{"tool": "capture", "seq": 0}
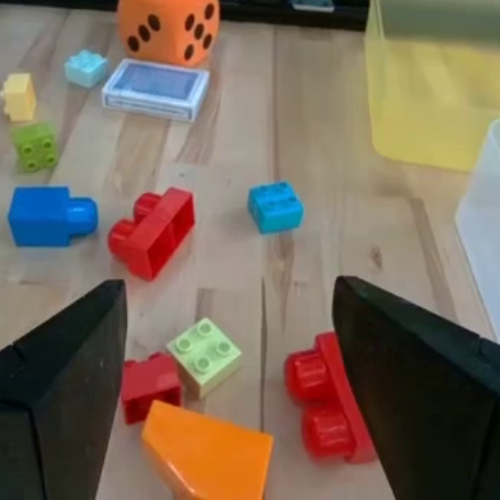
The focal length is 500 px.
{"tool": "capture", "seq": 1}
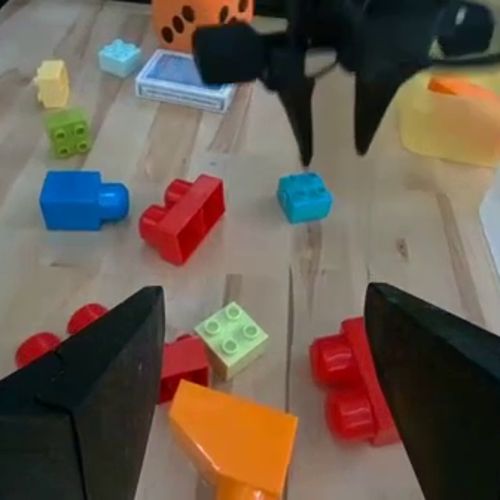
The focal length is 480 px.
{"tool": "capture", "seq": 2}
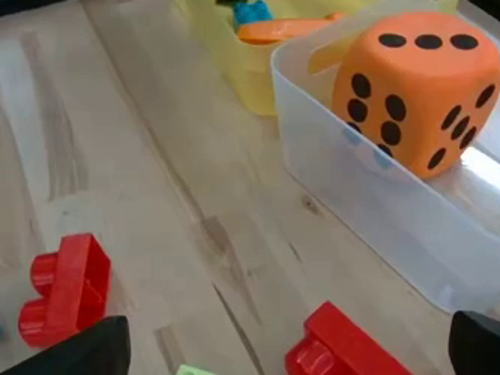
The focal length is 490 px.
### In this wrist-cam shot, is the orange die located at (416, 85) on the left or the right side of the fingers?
right

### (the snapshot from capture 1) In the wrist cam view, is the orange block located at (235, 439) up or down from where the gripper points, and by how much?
down: 0.119 meters

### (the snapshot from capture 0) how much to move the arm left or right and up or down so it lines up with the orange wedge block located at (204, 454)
left: 0.005 meters, down: 0.131 meters

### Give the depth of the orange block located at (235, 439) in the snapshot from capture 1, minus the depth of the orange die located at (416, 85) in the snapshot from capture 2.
-0.046 meters

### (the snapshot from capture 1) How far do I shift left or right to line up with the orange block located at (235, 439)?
left: 0.008 meters

